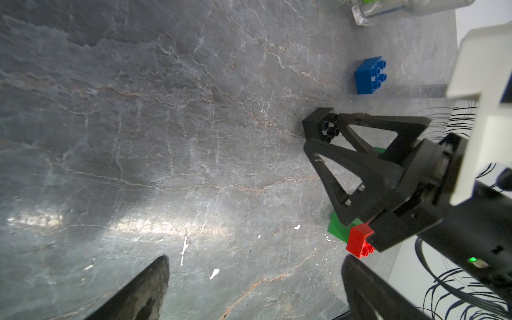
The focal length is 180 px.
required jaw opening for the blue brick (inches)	1.5
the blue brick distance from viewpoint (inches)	8.7
